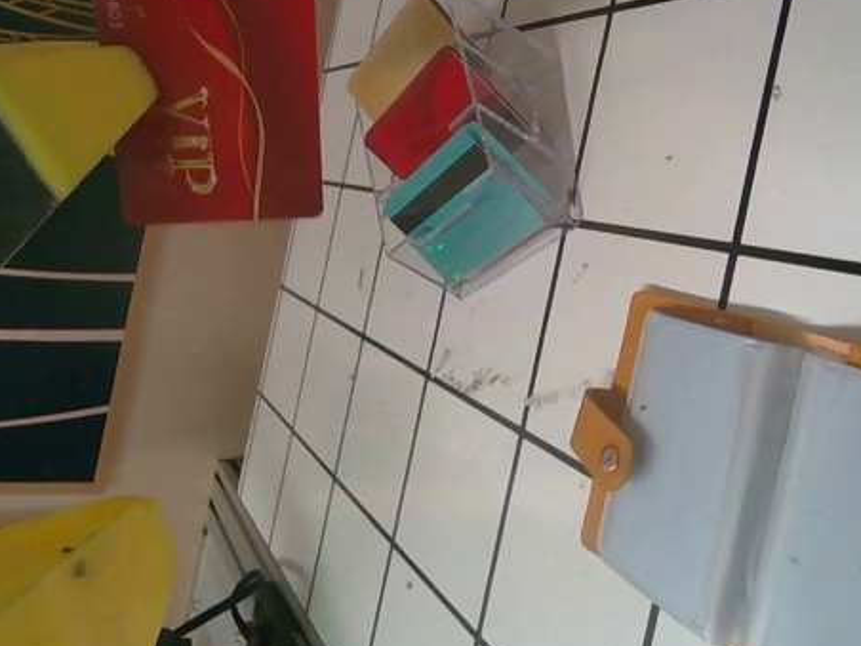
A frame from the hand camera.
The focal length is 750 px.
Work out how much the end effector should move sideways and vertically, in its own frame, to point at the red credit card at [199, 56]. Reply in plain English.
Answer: The in-plane displacement from the gripper axis to the red credit card at [199, 56] amounts to 8.4 cm to the left and 3.2 cm up.
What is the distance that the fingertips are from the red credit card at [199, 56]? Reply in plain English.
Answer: Measured from the fingertips, the red credit card at [199, 56] is 15.6 cm away.
